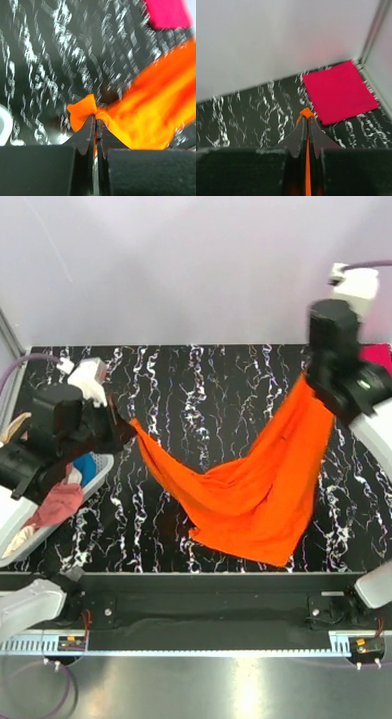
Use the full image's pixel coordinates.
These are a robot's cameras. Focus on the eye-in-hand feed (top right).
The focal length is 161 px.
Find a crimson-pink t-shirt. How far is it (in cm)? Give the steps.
Position in the image: (338, 92)
Edges: (311, 101), (364, 83)
Size in the image = √((364 - 311)² + (101 - 83)²) = 56 px
Physical size ≈ 22.6 cm
Distance from the camera = focal length · physical size / size in the image = 161 · 22.6 / 56 = 65.0 cm
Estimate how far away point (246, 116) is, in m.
0.584
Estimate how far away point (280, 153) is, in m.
0.035
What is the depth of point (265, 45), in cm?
50.8
